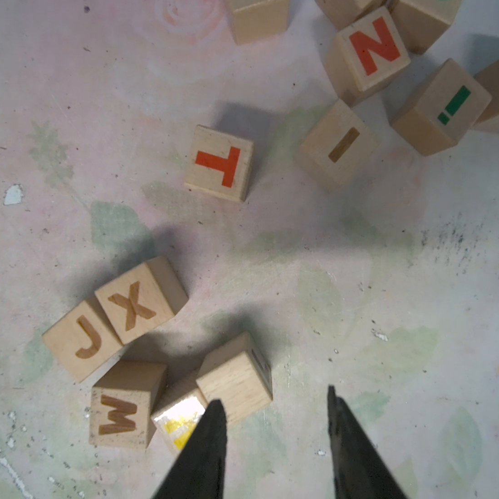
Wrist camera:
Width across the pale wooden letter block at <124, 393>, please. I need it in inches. about 1.3 in
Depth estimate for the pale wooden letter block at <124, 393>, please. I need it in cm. about 15.6 cm
